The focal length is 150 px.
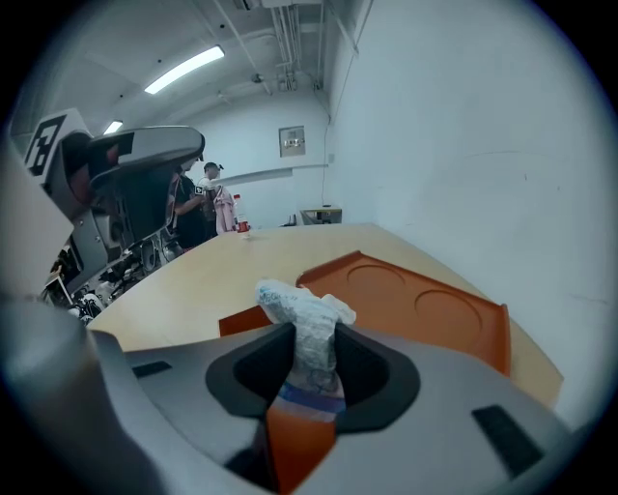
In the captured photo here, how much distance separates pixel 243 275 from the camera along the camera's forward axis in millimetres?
376

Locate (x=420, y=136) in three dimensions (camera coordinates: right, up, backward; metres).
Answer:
(0.395, 0.410, -0.375)

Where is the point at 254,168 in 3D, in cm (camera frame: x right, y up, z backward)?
(-111.9, 159.8, -254.8)

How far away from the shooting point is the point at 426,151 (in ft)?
1.215

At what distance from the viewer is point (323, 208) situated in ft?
7.673

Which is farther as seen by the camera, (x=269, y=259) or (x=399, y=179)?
(x=399, y=179)

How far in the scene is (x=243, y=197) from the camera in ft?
9.351

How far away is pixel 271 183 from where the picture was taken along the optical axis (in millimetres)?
2720

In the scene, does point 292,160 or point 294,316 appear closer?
point 294,316

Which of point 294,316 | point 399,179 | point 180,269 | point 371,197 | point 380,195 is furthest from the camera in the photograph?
point 371,197

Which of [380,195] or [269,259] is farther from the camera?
[380,195]

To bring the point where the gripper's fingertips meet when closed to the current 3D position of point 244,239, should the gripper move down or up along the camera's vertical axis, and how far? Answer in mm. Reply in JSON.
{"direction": "up", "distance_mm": 109}

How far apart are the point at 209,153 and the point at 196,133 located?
3644 mm

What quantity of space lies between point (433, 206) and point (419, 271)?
0.800 ft

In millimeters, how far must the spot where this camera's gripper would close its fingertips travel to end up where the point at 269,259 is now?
380

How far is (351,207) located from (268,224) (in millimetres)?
2074

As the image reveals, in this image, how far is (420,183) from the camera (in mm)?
441

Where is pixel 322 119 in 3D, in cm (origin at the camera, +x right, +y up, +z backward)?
(19.3, 237.4, -213.1)

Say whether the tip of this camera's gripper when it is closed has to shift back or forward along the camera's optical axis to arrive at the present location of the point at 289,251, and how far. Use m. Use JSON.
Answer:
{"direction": "forward", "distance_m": 0.413}

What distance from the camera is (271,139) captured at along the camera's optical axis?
231.5 centimetres

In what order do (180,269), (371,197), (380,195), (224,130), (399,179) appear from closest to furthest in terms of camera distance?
(180,269) < (399,179) < (380,195) < (371,197) < (224,130)

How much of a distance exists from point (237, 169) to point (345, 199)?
7.541 feet

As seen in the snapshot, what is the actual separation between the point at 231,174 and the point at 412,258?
3.342 m

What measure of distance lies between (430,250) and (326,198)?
8.369 ft

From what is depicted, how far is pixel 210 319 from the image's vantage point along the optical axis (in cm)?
22.2

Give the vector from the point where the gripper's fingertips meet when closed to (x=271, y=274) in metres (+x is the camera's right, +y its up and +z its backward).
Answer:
(-0.097, -0.010, -0.268)

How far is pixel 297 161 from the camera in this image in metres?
2.487
